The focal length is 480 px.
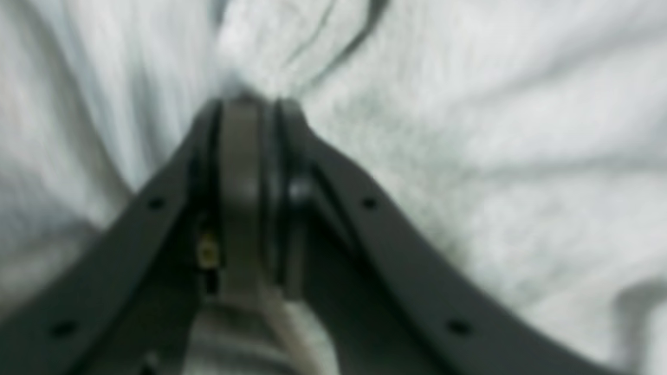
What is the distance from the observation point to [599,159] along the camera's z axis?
15.4 cm

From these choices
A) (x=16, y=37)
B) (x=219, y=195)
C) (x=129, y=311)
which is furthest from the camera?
(x=16, y=37)

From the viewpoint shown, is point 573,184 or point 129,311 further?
point 573,184

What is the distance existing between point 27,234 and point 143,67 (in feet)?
0.187

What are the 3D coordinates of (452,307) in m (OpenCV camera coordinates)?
(0.015, 0.015, 0.065)

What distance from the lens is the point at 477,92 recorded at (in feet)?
0.447

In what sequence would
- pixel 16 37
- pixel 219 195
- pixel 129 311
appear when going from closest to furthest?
pixel 129 311
pixel 219 195
pixel 16 37

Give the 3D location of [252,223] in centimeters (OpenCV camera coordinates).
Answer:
(-1.6, 0.7, 9.3)

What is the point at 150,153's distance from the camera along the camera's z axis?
0.409ft

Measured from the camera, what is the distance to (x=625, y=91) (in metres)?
0.155

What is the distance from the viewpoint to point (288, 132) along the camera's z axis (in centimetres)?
10.0

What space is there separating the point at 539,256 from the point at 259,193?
0.298 feet

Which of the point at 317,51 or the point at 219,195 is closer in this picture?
the point at 219,195

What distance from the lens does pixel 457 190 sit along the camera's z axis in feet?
0.450

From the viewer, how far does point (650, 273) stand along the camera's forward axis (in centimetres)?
14.9

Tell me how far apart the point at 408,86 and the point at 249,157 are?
0.056 meters

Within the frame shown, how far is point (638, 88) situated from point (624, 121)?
11 millimetres

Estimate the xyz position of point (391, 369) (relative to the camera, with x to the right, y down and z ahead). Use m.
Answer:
(0.008, 0.025, 0.070)

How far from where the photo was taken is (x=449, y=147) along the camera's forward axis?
0.444 ft

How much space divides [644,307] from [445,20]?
98 millimetres

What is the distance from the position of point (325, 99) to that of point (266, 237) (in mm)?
48

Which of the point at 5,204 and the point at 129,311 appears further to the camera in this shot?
the point at 5,204

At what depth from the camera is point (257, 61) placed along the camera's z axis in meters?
0.123
